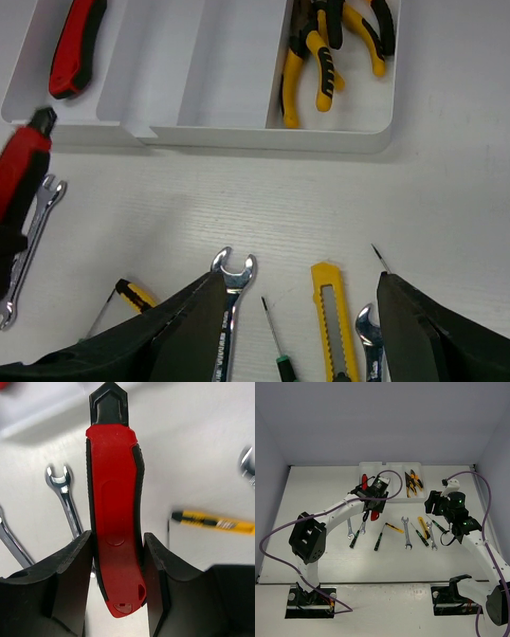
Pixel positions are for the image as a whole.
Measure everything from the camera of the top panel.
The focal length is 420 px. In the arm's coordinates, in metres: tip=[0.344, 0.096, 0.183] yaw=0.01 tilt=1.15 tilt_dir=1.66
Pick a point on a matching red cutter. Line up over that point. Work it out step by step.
Matching red cutter: at (78, 36)
Where the gripper would land: (343, 317)
Gap right in the image ≈ -0.259 m
Gap up in the image ≈ 0.281 m
Image right, in the arm's axes = (cos(yaw), sin(yaw)) = (cos(0.01), sin(0.01)) = (1.000, 0.010)
Image up, in the arm's axes = (-sin(yaw), cos(yaw)) = (-0.010, 1.000)
Move = gap right * image right + gap up * image up = -0.259 * (1.000, 0.010) + 0.281 * (-0.010, 1.000) = (-0.262, 0.278) m
Goal = tip + move = (0.344, 0.096) + (-0.262, 0.278) = (0.082, 0.374) m
Length of the move = sqrt((-0.262)^2 + 0.278^2) = 0.382 m
Lined up already (within 0.02 m)? 0.382 >= 0.02, so no
